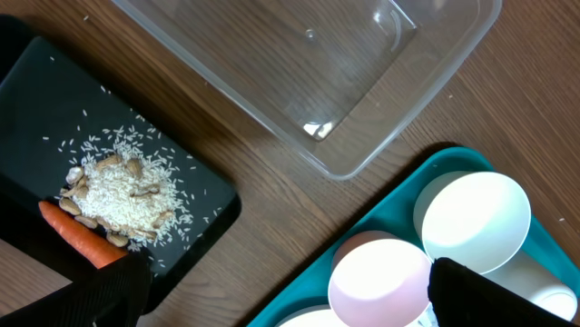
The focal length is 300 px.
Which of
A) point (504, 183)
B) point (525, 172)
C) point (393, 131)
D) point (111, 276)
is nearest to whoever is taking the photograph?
point (111, 276)

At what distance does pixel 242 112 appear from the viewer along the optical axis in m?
0.312

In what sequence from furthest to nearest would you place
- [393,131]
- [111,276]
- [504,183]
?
[504,183]
[393,131]
[111,276]

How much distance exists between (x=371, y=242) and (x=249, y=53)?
23.1 centimetres

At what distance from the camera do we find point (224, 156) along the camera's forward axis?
322 millimetres

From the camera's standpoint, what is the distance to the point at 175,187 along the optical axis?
12.66 inches

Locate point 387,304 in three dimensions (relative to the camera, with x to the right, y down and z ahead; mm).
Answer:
(117, 170, 353)

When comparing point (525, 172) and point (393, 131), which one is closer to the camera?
point (393, 131)

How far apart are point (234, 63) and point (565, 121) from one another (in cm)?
38.3

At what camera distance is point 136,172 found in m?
0.306

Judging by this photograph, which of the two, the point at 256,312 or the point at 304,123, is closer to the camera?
the point at 304,123

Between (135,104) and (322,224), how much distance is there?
0.797 feet

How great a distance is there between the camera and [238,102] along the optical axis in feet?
0.717

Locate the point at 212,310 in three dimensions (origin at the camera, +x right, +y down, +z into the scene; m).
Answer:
(-0.097, 0.185, 0.369)

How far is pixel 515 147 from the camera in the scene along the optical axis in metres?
0.344

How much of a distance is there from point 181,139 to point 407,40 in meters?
0.260

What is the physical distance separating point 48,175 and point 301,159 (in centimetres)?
27.0

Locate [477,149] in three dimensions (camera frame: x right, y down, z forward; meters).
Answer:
(0.220, -0.017, 0.342)

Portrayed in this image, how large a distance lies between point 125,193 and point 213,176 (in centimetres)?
9.1

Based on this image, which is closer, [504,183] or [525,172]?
[504,183]

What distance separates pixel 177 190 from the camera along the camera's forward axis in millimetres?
322

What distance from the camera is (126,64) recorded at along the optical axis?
0.293 m

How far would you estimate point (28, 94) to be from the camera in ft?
0.950
